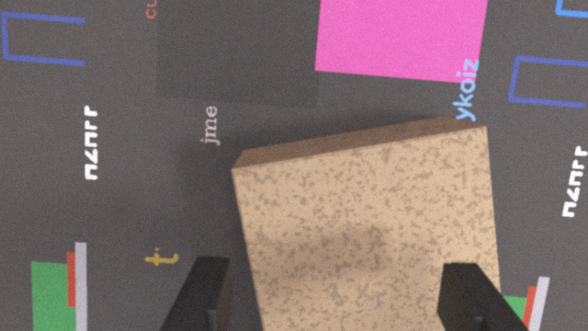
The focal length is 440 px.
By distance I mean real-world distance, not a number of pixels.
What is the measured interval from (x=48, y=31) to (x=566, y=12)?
18.6 cm

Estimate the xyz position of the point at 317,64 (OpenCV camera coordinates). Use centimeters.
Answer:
(0.9, -3.7, 16.0)

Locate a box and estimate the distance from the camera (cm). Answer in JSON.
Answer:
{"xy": [366, 224], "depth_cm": 13.2}

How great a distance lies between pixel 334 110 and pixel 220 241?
0.068 m

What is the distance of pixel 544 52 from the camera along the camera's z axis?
16.0cm

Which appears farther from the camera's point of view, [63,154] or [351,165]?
[63,154]

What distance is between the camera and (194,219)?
17.1cm

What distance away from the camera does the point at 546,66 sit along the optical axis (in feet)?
0.526

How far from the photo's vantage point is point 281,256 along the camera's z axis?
0.133m

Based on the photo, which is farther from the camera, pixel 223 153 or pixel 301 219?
pixel 223 153

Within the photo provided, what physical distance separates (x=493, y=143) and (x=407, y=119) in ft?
0.114

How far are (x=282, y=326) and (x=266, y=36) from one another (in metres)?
0.100

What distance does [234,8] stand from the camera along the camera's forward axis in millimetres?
156

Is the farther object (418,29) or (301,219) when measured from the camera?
(418,29)

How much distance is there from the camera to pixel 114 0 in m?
0.155

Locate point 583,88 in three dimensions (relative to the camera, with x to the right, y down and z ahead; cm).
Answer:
(10.8, -2.8, 16.2)

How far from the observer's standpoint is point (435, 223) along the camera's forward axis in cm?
13.2

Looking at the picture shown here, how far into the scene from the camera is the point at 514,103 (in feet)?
0.535
